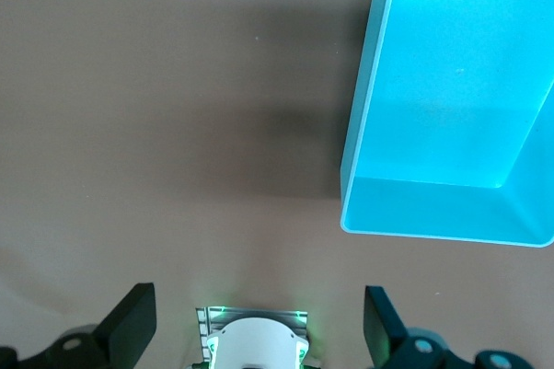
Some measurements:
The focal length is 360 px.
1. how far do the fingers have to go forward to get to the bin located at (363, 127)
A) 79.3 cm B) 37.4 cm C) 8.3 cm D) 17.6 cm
D
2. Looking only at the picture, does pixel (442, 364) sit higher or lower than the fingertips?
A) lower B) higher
A
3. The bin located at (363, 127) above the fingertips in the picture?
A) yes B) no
A
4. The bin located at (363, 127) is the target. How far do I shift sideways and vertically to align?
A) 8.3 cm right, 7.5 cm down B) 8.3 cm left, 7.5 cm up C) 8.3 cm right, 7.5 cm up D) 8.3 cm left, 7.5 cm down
C
